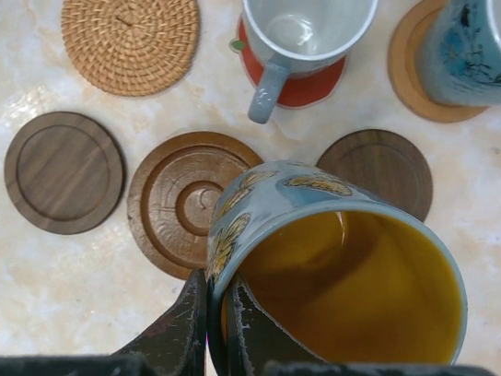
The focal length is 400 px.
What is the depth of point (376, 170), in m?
0.29
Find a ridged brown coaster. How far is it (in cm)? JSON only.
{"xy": [177, 198], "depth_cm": 29.2}
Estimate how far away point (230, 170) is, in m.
0.29
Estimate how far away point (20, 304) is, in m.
0.31
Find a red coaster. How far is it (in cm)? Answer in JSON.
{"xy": [297, 88], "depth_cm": 28.7}
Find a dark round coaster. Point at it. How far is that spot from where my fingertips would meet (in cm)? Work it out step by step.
Where the fingertips would meet: pixel (220, 279), depth ≈ 14.9 cm
Dark round coaster: pixel (384, 166), depth ≈ 28.9 cm
Forward = object depth - fingertip depth = 28.9 - 14.9 = 14.0 cm
Right of the fingertips ≈ 11.5 cm
Down from the fingertips ≈ -6.2 cm
Straight-line distance = √(forward² + right² + down²) = √(14.0² + 11.5² + (-6.2)²) = 19.1 cm
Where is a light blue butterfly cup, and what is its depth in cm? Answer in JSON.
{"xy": [338, 267], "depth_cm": 19.2}
